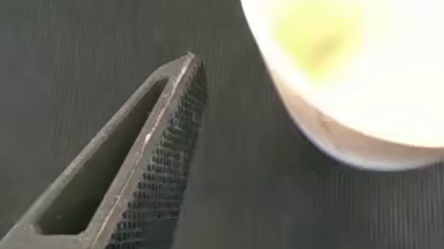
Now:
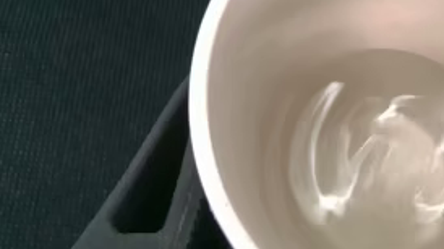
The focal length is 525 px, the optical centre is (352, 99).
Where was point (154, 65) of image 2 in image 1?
out of view
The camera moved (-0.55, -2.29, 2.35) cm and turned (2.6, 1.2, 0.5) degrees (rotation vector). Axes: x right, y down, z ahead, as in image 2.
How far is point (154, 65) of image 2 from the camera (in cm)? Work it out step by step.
Match in image 1: out of view, so can't triangulate
Depth ~ 17.9 cm
